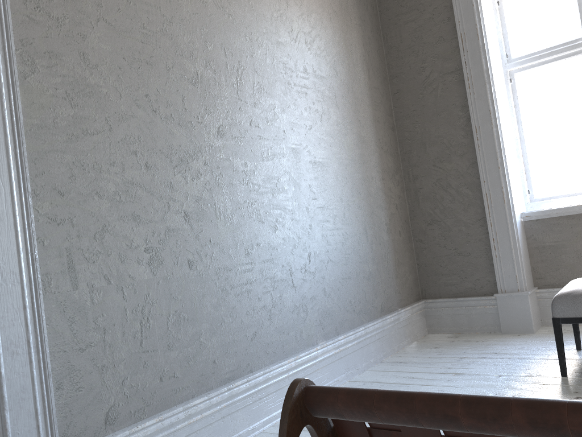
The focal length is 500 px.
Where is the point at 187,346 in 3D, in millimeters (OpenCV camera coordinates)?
(-556, 570, 2240)

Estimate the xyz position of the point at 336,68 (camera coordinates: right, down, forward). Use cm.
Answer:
(17, -109, 368)

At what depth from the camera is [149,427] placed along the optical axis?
1.98 m

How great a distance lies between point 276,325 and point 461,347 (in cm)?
158

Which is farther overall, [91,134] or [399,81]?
[399,81]

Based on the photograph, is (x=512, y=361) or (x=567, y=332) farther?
(x=567, y=332)

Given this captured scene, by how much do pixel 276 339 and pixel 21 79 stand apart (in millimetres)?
1701

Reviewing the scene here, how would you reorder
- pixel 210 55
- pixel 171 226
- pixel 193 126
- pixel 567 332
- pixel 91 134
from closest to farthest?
1. pixel 91 134
2. pixel 171 226
3. pixel 193 126
4. pixel 210 55
5. pixel 567 332

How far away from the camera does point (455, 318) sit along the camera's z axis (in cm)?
412

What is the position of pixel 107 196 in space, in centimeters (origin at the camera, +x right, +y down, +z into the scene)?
(-83, -9, 202)

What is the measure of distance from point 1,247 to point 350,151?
2479 mm

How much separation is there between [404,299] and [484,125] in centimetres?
150

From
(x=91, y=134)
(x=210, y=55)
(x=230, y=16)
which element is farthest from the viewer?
(x=230, y=16)

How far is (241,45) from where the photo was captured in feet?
9.32

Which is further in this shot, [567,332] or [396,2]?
[396,2]

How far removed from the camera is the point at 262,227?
2.77 m

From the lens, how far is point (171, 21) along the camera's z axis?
2435 mm

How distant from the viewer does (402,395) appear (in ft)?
1.91

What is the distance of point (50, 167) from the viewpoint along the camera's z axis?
185 centimetres

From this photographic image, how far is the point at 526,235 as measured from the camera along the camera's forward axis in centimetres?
400

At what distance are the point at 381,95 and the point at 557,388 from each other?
2627mm

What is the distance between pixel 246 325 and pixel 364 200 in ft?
5.07

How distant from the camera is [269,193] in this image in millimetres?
2851
